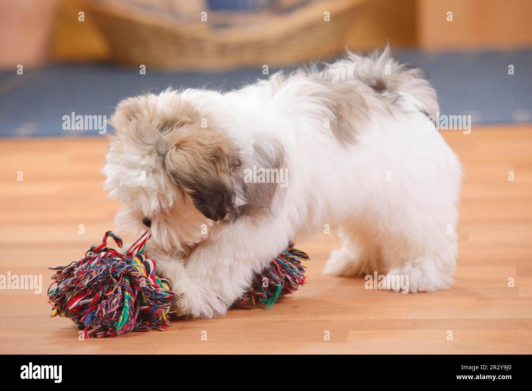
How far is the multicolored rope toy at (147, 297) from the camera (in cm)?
190.9
